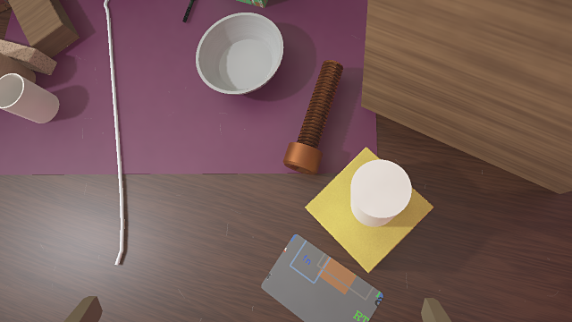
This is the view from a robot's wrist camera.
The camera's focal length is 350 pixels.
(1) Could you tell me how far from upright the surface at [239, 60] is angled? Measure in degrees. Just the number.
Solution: 90
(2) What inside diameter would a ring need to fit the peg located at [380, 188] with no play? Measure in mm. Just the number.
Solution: 30
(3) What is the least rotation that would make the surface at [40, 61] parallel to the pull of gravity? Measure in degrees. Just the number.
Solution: 0
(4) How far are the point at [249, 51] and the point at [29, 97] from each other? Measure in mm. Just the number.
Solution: 222
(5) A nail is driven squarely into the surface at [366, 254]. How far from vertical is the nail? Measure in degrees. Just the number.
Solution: 0
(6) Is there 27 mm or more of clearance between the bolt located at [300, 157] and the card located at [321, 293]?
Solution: yep
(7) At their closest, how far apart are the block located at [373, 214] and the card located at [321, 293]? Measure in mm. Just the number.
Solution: 8
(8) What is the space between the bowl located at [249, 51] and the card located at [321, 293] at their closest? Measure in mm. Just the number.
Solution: 132
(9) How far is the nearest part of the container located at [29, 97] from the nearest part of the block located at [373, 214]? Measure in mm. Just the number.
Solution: 298
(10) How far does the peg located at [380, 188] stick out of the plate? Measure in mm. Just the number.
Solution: 62
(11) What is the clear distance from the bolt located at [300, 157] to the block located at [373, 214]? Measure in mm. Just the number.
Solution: 22
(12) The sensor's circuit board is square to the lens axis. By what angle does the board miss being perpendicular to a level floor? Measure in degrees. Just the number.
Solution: 72
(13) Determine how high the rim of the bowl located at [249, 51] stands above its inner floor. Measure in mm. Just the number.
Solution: 21
